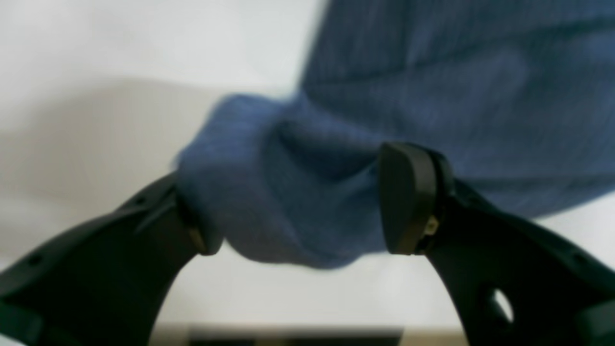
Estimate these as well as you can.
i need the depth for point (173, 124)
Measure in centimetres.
15.6 cm
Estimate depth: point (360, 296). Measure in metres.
0.193 m
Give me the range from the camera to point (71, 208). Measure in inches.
6.7 in
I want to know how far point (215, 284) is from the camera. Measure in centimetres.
18.9 cm
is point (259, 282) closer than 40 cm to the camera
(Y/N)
Y
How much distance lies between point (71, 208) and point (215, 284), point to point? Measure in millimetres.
108 mm
